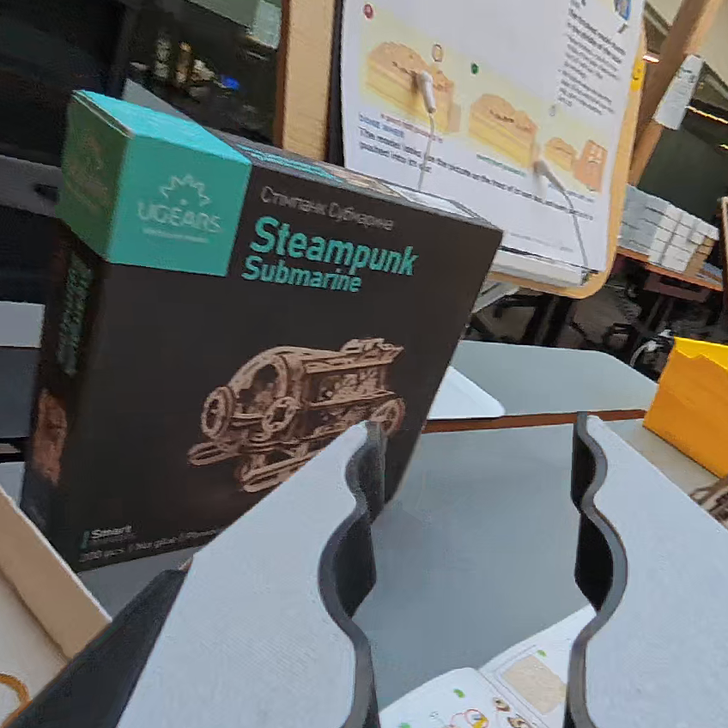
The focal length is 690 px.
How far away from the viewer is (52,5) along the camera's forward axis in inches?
46.08

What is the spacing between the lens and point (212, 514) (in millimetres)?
321

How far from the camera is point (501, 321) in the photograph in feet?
13.208

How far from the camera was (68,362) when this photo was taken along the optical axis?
259mm

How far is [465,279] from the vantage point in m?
0.351

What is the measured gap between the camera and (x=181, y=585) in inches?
3.65

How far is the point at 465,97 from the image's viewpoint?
1.536 feet
